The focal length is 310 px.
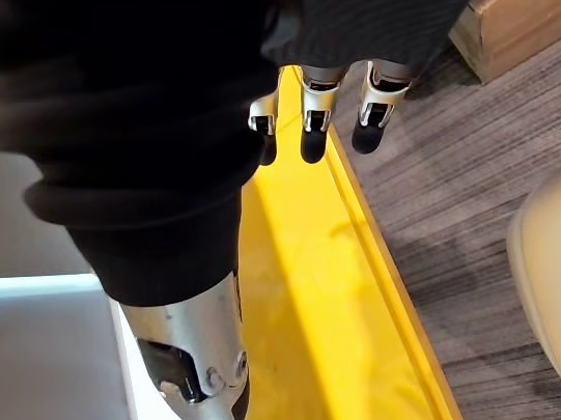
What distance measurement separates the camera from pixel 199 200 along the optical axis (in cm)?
5.0

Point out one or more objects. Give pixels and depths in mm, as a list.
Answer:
- grey wood-look floor (459,177): 542 mm

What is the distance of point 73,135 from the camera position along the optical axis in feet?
0.14

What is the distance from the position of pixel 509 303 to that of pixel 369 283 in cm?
25.2

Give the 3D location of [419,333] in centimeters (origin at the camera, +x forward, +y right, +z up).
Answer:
(38.5, 17.0, -15.1)

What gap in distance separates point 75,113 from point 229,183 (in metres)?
0.02

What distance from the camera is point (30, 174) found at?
828 millimetres

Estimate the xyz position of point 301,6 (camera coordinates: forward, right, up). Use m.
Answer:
(0.057, 0.003, 0.035)

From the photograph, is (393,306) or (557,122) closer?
(393,306)

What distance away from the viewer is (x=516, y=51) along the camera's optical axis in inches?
19.31

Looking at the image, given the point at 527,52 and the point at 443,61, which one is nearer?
the point at 527,52

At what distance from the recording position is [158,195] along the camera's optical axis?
0.152ft

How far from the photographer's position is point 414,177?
58.2 centimetres

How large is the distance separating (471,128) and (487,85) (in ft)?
0.23

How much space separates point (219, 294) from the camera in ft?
0.20

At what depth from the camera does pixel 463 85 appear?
56.0 centimetres

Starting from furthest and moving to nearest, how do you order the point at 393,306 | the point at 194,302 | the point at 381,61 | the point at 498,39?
the point at 498,39
the point at 393,306
the point at 381,61
the point at 194,302

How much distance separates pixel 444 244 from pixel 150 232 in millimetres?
575
